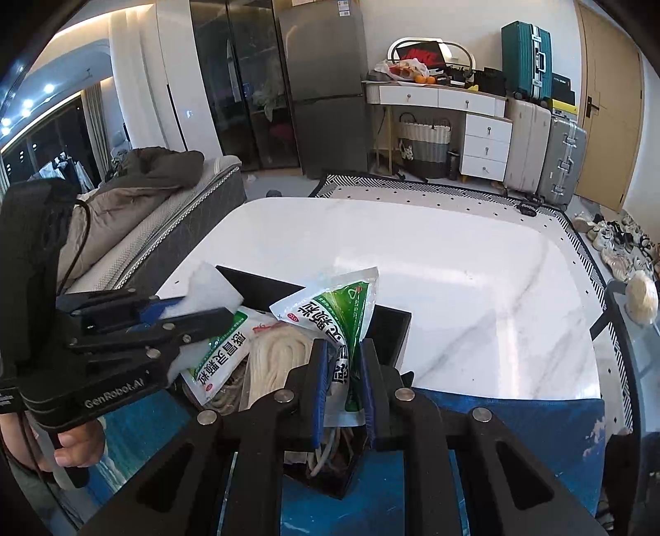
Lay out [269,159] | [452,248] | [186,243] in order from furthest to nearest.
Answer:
[269,159] → [186,243] → [452,248]

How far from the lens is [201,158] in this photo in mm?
875

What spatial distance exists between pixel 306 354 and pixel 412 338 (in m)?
0.123

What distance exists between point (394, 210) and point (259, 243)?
0.206 metres

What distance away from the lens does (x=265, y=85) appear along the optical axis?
4.566ft

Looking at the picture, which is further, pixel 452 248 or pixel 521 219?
pixel 521 219

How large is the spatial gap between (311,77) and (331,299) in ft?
5.762

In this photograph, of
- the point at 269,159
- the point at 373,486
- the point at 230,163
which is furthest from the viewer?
the point at 269,159

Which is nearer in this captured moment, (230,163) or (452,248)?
(452,248)

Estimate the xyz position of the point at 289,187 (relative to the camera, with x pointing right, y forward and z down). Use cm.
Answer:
(-39.7, 177.7, -73.6)

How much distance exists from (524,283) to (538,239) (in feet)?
0.392

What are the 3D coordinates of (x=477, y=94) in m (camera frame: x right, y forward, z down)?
(0.842, 1.073, -1.195)

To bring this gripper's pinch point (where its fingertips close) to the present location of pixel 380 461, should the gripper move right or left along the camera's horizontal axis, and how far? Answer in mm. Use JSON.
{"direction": "right", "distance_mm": 27}

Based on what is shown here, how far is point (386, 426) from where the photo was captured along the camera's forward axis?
0.217 feet

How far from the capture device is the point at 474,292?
25.0cm

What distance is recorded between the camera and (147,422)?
0.170m

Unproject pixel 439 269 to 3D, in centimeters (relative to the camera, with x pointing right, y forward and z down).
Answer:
(11.3, 27.9, -2.0)

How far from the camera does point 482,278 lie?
0.861ft

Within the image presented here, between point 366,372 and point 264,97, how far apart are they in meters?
2.111

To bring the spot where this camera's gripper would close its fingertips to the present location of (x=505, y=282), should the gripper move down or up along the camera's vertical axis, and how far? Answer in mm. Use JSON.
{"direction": "up", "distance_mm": 40}

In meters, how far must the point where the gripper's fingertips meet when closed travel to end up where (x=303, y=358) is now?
0.023

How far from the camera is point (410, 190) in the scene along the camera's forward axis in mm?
1574

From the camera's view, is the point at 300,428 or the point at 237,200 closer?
the point at 300,428

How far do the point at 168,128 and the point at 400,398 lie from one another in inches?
113.96

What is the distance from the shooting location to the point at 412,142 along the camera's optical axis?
61.73 inches

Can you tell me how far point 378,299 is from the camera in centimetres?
25.8

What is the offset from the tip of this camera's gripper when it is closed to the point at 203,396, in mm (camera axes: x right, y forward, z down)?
(-93, 10, 37)
